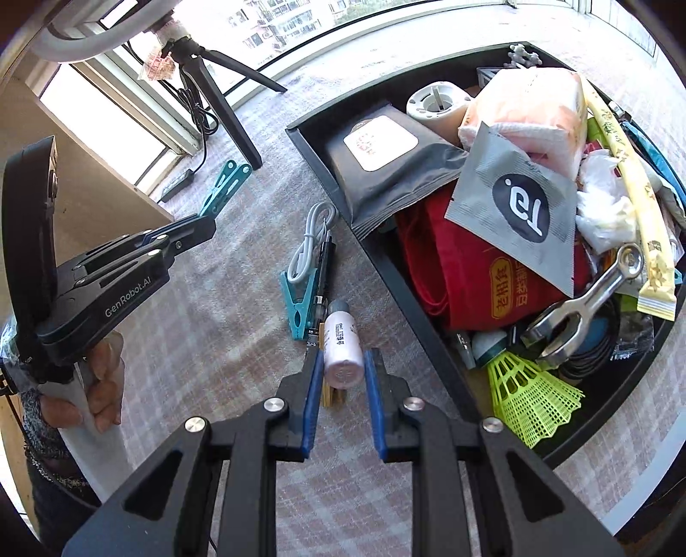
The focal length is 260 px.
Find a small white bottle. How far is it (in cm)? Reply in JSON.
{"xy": [341, 347], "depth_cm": 12.4}
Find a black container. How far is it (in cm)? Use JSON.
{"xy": [412, 296], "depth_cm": 13.4}
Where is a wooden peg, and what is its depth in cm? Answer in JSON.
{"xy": [332, 396], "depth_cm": 17.5}
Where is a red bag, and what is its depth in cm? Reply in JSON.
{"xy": [480, 274], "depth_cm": 11.7}
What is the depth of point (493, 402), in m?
0.127
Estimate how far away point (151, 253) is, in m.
0.113
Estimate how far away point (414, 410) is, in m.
0.075
